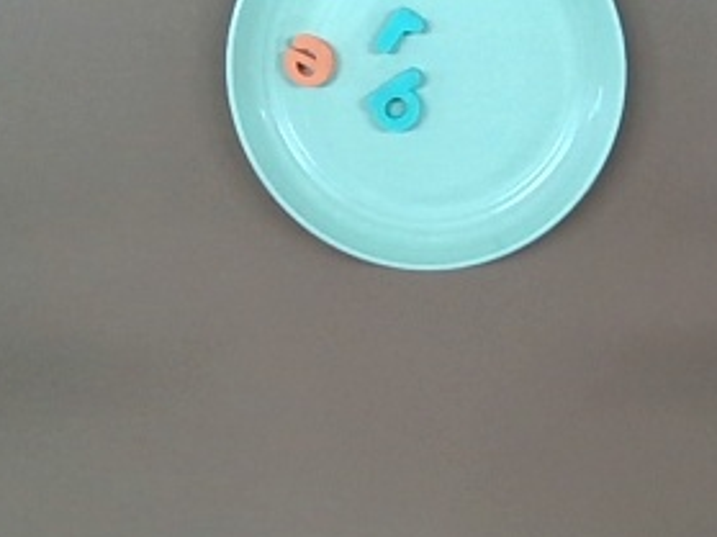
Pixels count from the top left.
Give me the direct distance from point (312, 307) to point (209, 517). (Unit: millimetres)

about 149 mm

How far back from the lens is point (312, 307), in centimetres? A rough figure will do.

about 56 cm

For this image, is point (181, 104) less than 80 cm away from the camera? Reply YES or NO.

YES

